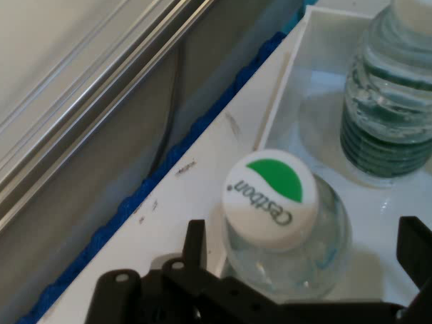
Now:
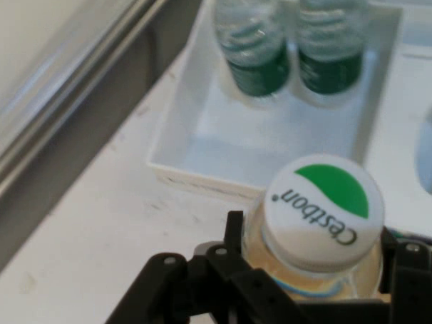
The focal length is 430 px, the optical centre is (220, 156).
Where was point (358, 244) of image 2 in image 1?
moved
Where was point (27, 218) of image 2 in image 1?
[9, 269]
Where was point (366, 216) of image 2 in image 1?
moved
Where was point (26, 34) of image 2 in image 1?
[24, 39]
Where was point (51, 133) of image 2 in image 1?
[50, 176]
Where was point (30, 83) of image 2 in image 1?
[25, 106]
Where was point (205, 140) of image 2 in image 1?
hidden
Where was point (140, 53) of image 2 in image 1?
[168, 67]
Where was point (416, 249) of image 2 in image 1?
on the gripper
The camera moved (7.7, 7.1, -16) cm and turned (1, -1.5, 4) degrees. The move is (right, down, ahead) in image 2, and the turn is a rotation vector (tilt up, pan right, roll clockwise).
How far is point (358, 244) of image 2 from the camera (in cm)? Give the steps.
Match in image 1: it moved, so can't triangulate
Depth by eye ≈ 12.9 cm
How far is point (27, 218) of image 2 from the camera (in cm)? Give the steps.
Match in image 1: (9, 269)
Lens distortion: small
Without the rotation = (9, 269) rotated by (-1, 1.5, -4) degrees = (30, 290)
Parallax in y = 290 − 218 = 72 px
Pixels from centre = 290 − 156 = 134 px
Depth = (focal length × move down − pixels from centre × move ahead) / parallax = (430 × 7.1 − 134 × (-16)) / 72 = (3053 − (-2144)) / 72 = 5197 / 72 = 72.2 cm
